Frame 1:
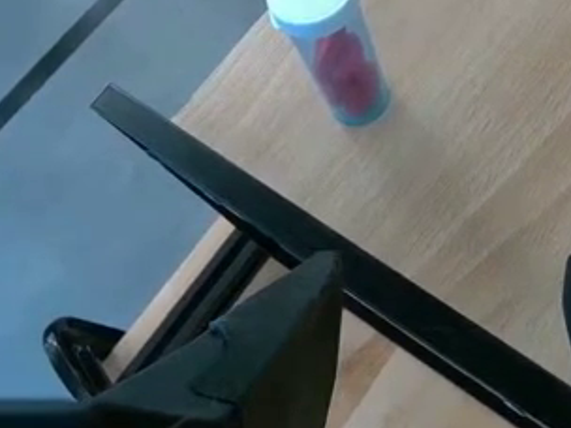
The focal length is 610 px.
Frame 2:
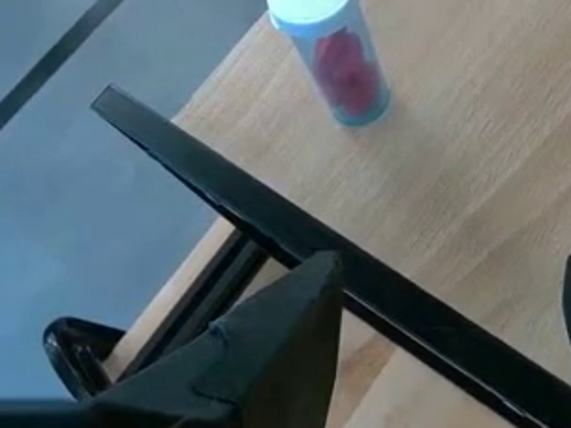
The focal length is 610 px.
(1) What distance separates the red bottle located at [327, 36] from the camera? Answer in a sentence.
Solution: The depth of the red bottle located at [327, 36] is 171 millimeters.
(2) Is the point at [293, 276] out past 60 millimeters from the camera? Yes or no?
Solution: yes
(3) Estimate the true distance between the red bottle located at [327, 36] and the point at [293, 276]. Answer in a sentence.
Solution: Taking depth into account, the red bottle located at [327, 36] and the point at [293, 276] are 98 millimeters apart.
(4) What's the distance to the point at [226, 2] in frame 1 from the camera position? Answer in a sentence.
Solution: The depth of the point at [226, 2] in frame 1 is 1602 millimeters.
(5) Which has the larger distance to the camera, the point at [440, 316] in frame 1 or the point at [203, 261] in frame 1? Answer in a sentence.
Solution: For the point at [440, 316] in frame 1 versus the point at [203, 261] in frame 1, the deeper object is the point at [203, 261] in frame 1.
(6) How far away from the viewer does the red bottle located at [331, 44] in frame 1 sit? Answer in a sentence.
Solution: The distance from the camera to the red bottle located at [331, 44] in frame 1 is 175 millimeters.
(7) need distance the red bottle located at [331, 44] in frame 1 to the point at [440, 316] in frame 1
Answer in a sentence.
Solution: Measured point to point, the red bottle located at [331, 44] in frame 1 and the point at [440, 316] in frame 1 are 83 millimeters apart.
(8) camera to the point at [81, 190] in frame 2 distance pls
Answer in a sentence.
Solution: Seen from the camera, the point at [81, 190] in frame 2 lies at a depth of 1543 millimeters.
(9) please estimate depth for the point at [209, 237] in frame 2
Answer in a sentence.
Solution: The estimated depth of the point at [209, 237] in frame 2 from the camera is 392 millimeters.
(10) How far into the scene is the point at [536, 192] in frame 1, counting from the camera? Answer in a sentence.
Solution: The distance between the lens and the point at [536, 192] in frame 1 is 188 millimeters.
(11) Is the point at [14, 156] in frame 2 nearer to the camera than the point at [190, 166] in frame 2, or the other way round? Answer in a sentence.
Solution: Weighing the point at [190, 166] in frame 2 against the point at [14, 156] in frame 2 for camera distance, the nearer is the point at [190, 166] in frame 2.
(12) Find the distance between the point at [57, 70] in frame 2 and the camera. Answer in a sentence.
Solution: The distance between the lens and the point at [57, 70] in frame 2 is 1715 millimeters.
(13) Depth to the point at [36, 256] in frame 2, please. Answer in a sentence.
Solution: The camera sees the point at [36, 256] in frame 2 at a depth of 1518 millimeters.
